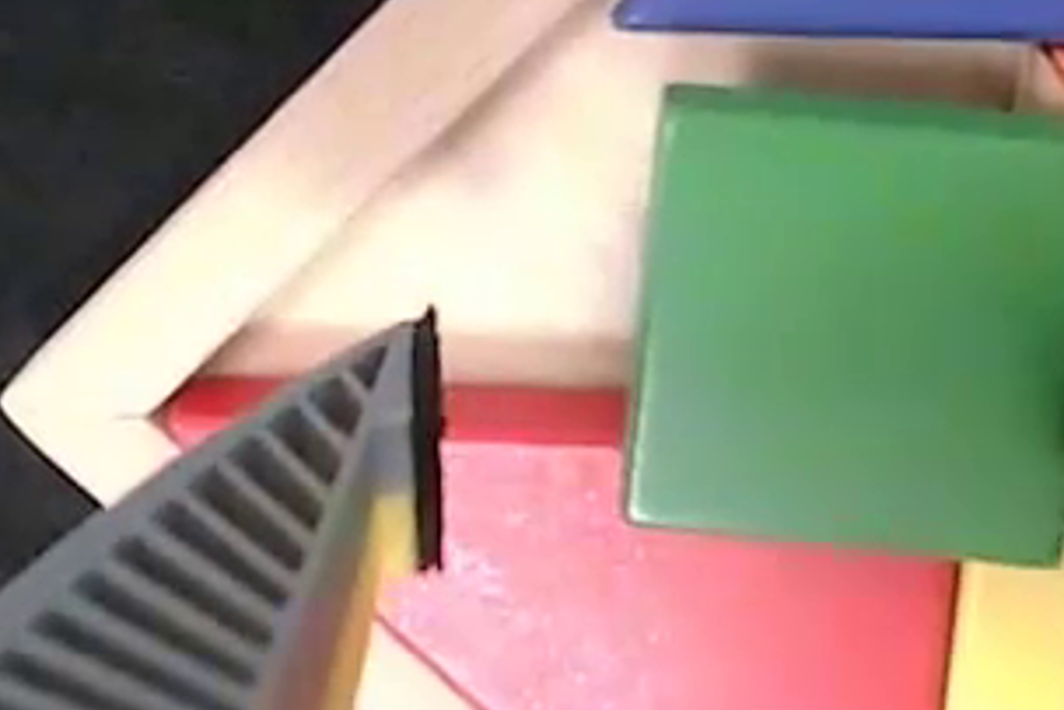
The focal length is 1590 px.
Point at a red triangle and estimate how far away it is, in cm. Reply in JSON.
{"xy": [736, 694], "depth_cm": 14.1}
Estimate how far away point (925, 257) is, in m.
0.12
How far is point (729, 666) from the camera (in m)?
0.14
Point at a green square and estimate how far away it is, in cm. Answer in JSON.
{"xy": [883, 281], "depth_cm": 11.9}
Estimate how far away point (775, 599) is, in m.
0.14
